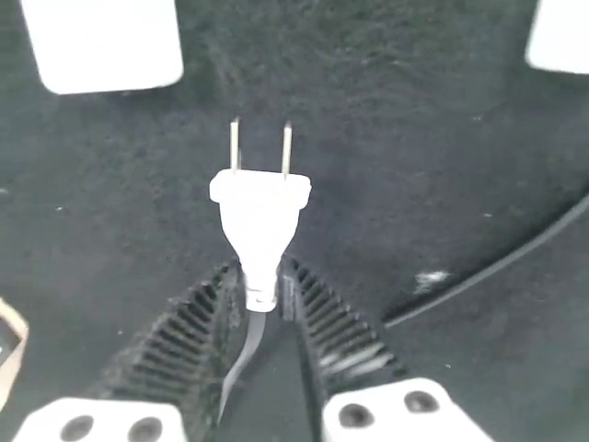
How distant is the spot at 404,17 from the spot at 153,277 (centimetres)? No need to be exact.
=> 12cm
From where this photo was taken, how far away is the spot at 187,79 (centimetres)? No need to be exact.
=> 12cm
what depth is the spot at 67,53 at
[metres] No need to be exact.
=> 0.10m
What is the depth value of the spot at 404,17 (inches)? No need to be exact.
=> 4in
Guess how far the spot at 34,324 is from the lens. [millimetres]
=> 162mm
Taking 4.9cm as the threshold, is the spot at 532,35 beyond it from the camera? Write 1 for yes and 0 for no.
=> 1
